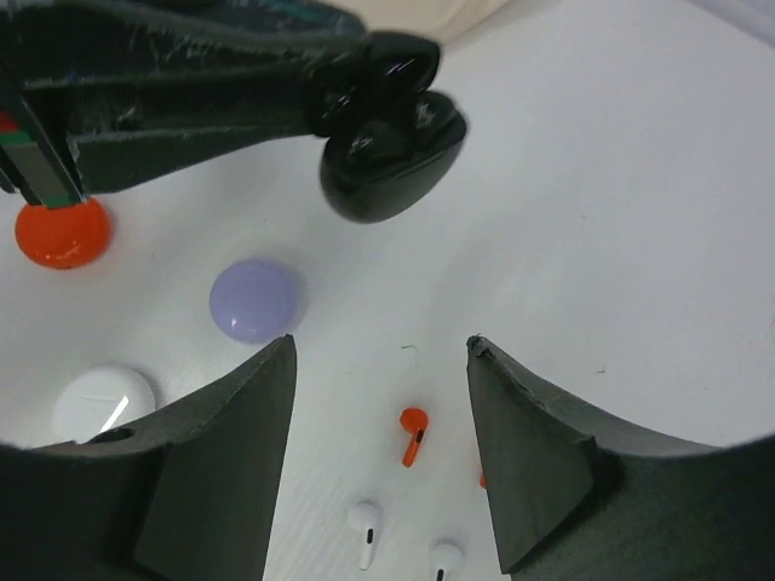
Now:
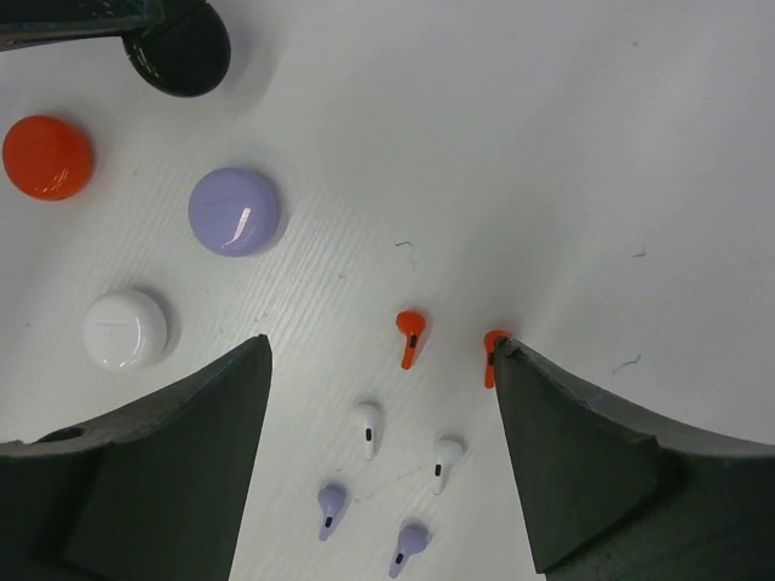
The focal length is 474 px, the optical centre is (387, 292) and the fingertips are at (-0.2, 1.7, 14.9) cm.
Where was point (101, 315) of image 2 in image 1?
[86, 389]
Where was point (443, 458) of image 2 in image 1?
[443, 563]
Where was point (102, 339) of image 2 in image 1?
[83, 414]
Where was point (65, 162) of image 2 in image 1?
[80, 235]
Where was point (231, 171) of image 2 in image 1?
[261, 263]
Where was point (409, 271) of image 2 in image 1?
[412, 373]
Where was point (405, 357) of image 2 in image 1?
[406, 454]
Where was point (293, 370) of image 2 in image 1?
[291, 469]
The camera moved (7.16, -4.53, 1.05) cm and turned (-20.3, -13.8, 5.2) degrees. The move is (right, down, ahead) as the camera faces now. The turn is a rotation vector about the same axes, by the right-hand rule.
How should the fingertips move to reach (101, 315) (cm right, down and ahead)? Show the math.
Same point in image 1: (86, 389)
Lens distortion: small
Without the rotation = (86, 389) rotated by (20.3, 13.8, -5.2) degrees = (232, 236)
Parallax in x = 232 − 101 = 131 px
Pixels from centre = 232 − 387 = -155 px
Depth = (focal length × move right − pixels from centre × move ahead) ÷ parallax = (474 × 7.16 − (-155) × 1.05) ÷ 131 = (3393.84 − (-162.75)) ÷ 131 = 3556.59 ÷ 131 = 27.1 cm
Right of the camera = (x − centre x) × depth ÷ focal length = (101 − 387) × 27.1 ÷ 474 = -16.4 cm
Down from the camera = (y − centre y) × depth ÷ focal length = (315 − 292) × 27.1 ÷ 474 = 1.3 cm
Offset = (right, down, depth) − fingertips = (-16.4, 1.3, 27.1) − (-0.2, 1.7, 14.9) = (-16.2, -0.4, 12.2) cm
Between the fingers? no
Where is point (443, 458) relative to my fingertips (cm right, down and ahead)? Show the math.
Same point in image 1: (443, 563)
Lens distortion: small
Without the rotation = (443, 563) rotated by (20.3, 13.8, -5.2) degrees = (567, 369)
Parallax in x = 567 − 443 = 124 px
Pixels from centre = 567 − 387 = 180 px
Depth = (focal length × move right − pixels from centre × move ahead) ÷ parallax = (474 × 7.16 − 180 × 1.05) ÷ 124 = (3393.84 − 189) ÷ 124 = 3204.84 ÷ 124 = 25.8 cm
Right of the camera = (x − centre x) × depth ÷ focal length = (443 − 387) × 25.8 ÷ 474 = 3.0 cm
Down from the camera = (y − centre y) × depth ÷ focal length = (458 − 292) × 25.8 ÷ 474 = 9.0 cm
Offset = (right, down, depth) − fingertips = (3.0, 9.0, 25.8) − (-0.2, 1.7, 14.9) = (3.2, 7.3, 10.9) cm
Between the fingers? no
